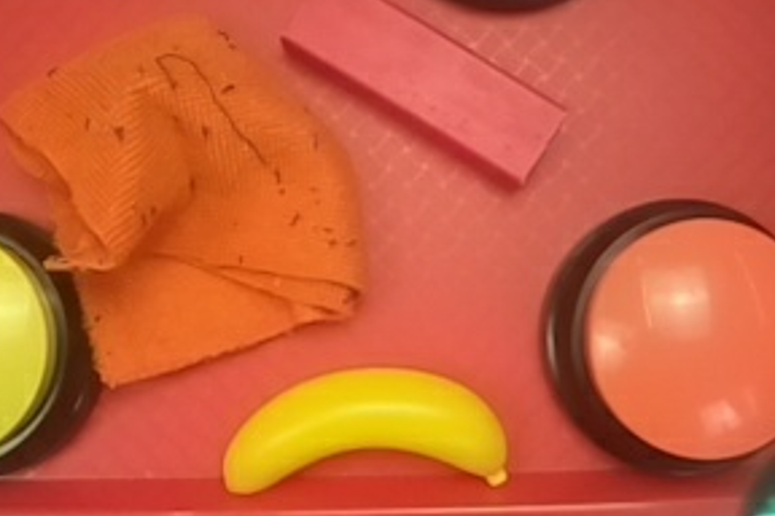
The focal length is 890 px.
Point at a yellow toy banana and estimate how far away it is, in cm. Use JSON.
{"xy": [364, 425], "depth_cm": 28.0}
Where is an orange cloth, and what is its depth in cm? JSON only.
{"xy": [187, 189], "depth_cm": 27.4}
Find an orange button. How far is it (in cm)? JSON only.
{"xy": [690, 337], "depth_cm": 26.8}
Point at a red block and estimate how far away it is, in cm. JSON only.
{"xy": [421, 79], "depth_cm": 29.1}
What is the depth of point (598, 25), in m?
0.309
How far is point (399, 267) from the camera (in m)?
0.300
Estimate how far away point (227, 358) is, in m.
0.296
